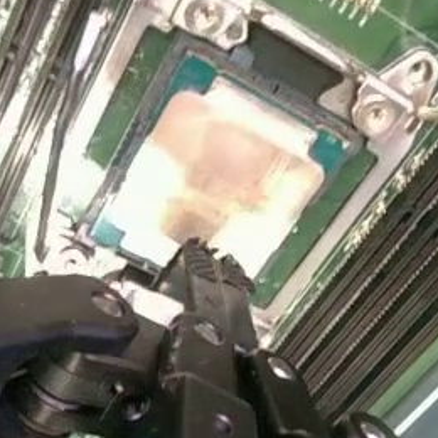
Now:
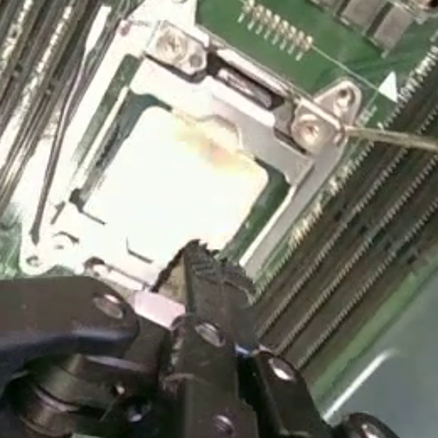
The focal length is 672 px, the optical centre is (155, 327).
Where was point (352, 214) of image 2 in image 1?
[423, 213]
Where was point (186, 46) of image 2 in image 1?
[222, 13]
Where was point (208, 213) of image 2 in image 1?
[249, 217]
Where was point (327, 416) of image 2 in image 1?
out of view
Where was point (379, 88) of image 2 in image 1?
out of view
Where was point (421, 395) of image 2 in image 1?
out of view
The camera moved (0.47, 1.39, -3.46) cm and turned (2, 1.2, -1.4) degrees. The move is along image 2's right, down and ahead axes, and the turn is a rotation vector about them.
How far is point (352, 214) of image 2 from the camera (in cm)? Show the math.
Same point in image 1: (423, 213)
Lens distortion: small
Without the rotation = (423, 213) rotated by (-2, -1.2, 1.4) degrees = (408, 244)
Disparity in x = 408 - 352 = 56 px
Pixels from centre = 408 - 155 = 253 px
Depth = (focal length * move right - pixels from centre * move ahead) / disparity = (672 * 0.47 - 253 * (-3.46)) / 56 = (315.84 - (-875.38)) / 56 = 1191.22 / 56 = 21.3 cm
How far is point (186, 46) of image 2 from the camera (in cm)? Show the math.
Same point in image 1: (222, 13)
Lens distortion: small
Without the rotation = (222, 13) rotated by (-2, -1.2, 1.4) degrees = (214, 43)
Disparity in x = 214 - 186 = 28 px
Pixels from centre = 214 - 155 = 59 px
Depth = (focal length * move right - pixels from centre * move ahead) / disparity = (672 * 0.47 - 59 * (-3.46)) / 28 = (315.84 - (-204.14)) / 28 = 519.98 / 28 = 18.6 cm
